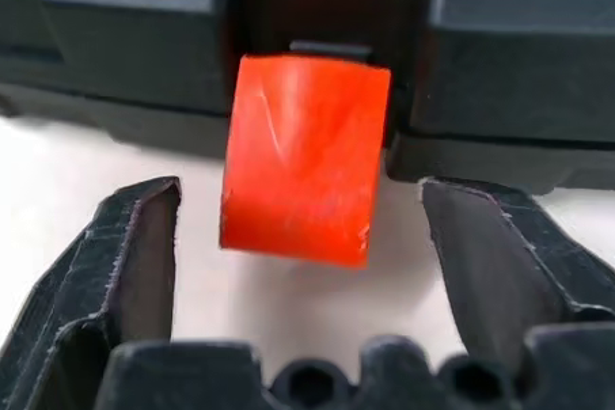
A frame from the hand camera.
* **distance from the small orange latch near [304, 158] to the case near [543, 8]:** 4.5 cm
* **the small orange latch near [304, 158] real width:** 2.8 cm
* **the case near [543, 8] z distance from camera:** 8.3 cm
